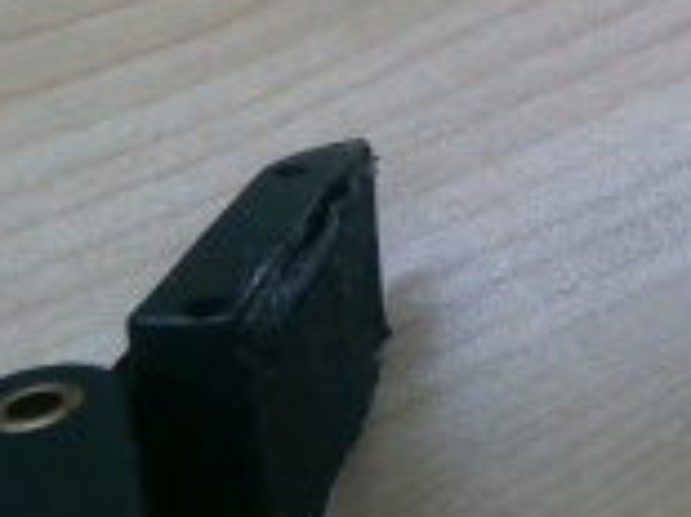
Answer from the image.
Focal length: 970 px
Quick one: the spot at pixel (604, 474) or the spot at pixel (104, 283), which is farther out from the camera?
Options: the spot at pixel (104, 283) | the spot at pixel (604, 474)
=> the spot at pixel (104, 283)
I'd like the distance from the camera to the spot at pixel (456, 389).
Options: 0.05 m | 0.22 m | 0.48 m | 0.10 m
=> 0.10 m
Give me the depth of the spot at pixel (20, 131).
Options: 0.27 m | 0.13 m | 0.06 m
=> 0.13 m
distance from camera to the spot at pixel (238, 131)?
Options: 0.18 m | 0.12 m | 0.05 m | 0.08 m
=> 0.12 m
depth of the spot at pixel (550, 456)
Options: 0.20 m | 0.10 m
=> 0.10 m
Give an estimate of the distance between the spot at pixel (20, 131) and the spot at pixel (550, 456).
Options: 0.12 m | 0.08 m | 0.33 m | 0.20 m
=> 0.08 m
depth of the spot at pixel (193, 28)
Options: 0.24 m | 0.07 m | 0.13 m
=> 0.13 m
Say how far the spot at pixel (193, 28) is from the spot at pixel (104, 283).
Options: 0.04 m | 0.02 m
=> 0.04 m
